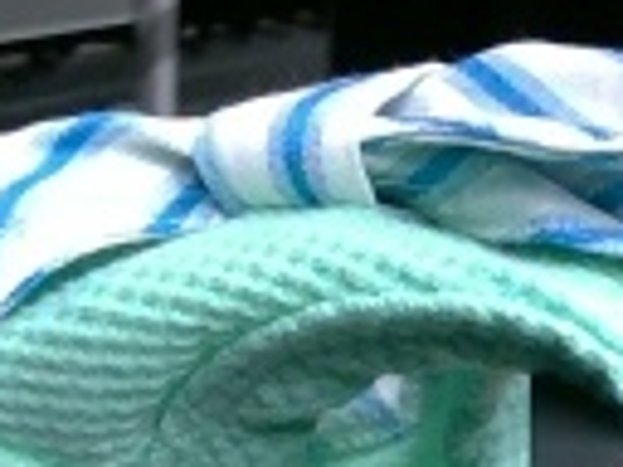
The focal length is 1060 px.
distance from camera to point (421, 342) in mm? Use a full sentence.
Answer:
In this image, the depth of point (421, 342) is roughly 96 mm.
Could you tell me how far apart point (372, 299) and point (7, 89) really are in mm? Use a full sentence.
Answer:
The distance of point (372, 299) from point (7, 89) is about 2218 mm.
In this picture, how far from the camera is point (158, 377) in mm? Use a full sentence.
Answer:
The distance from the camera to point (158, 377) comes out to 100 mm.
